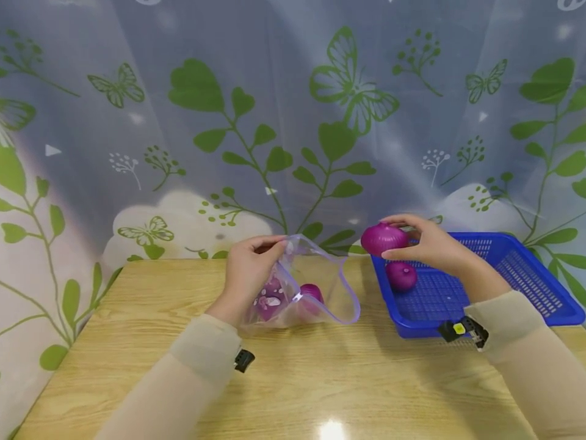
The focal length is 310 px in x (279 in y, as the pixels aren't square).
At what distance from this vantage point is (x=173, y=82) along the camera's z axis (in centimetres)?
48.3

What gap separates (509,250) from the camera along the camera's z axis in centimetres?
65.9

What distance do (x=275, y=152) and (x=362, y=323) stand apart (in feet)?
1.327

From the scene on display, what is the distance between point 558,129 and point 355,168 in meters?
0.389

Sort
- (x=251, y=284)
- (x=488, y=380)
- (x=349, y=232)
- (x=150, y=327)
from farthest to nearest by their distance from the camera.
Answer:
1. (x=349, y=232)
2. (x=150, y=327)
3. (x=488, y=380)
4. (x=251, y=284)

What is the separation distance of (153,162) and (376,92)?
420mm

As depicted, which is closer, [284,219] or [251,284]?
[251,284]

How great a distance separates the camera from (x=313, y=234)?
714 mm

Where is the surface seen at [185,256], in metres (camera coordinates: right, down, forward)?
(-0.261, 0.099, 0.784)

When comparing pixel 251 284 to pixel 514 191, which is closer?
pixel 251 284

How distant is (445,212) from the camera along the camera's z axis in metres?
0.663

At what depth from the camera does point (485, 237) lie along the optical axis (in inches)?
27.46

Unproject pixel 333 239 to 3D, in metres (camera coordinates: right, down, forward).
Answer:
(0.096, 0.051, 0.724)

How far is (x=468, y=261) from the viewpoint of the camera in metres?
0.402

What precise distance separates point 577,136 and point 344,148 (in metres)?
0.422

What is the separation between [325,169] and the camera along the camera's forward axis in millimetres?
567

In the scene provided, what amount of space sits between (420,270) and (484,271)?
0.315 metres

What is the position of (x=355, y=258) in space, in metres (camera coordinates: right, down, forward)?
(0.154, 0.103, 0.740)

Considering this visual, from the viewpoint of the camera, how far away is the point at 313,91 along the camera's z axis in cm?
45.8

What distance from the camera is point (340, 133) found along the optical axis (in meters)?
0.503

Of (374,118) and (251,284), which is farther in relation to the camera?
(374,118)

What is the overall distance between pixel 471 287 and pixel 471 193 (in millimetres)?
337

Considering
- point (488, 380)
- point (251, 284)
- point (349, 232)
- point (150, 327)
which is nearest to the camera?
point (251, 284)
